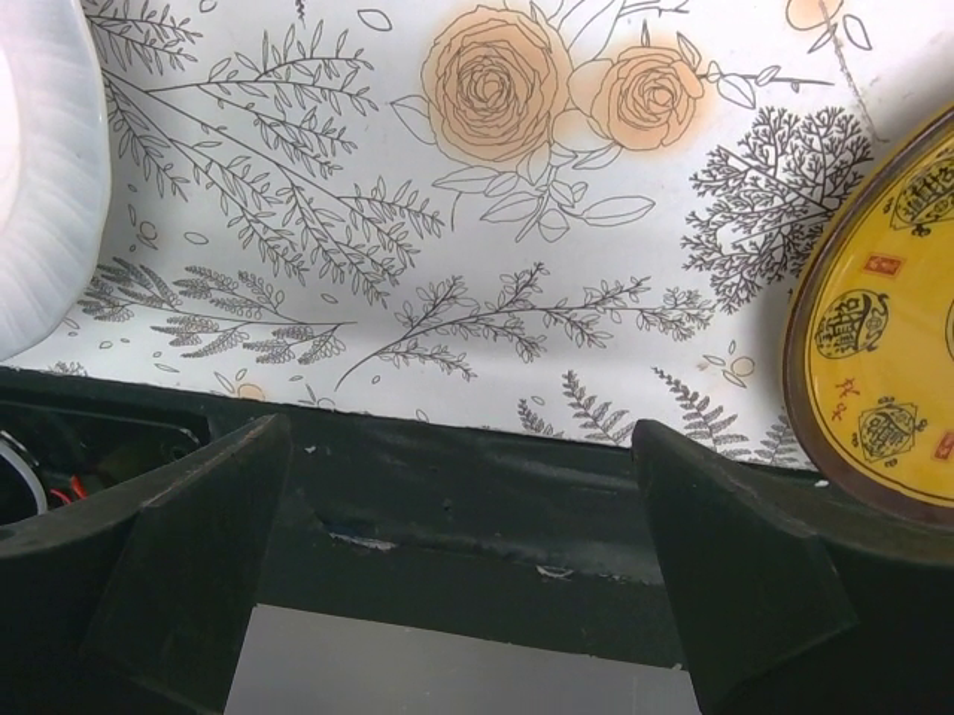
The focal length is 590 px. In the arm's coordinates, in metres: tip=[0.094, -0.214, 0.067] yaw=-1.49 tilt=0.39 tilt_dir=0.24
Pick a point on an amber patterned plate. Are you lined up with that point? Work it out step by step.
Amber patterned plate: pixel (869, 341)
Where the gripper would land: (473, 340)
Error right in the picture ≈ 0.121 m
Error up in the picture ≈ 0.009 m
Picture right, in the arm's axes = (cos(yaw), sin(yaw)) = (cos(-1.49), sin(-1.49)) = (0.081, -0.997)
Picture up, in the arm's axes = (-sin(yaw), cos(yaw)) = (0.997, 0.081)
Move = error right × picture right + error up × picture up = 0.121 × (0.081, -0.997) + 0.009 × (0.997, 0.081) = (0.019, -0.120) m
Goal = tip + move = (0.094, -0.214) + (0.019, -0.120) = (0.113, -0.334) m
Length of the move = √(0.019² + (-0.120)²) = 0.121 m
Lined up (within 0.02 m)? 0.121 ≥ 0.02, so no
